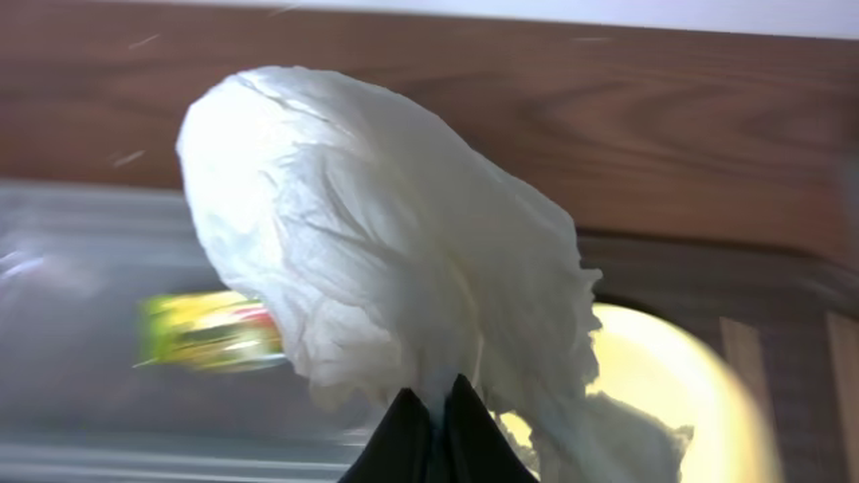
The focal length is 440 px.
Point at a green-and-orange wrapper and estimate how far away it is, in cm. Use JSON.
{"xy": [208, 333], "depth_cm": 28.7}
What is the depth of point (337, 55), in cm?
38.1
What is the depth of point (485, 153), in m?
0.352
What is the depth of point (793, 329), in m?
0.306
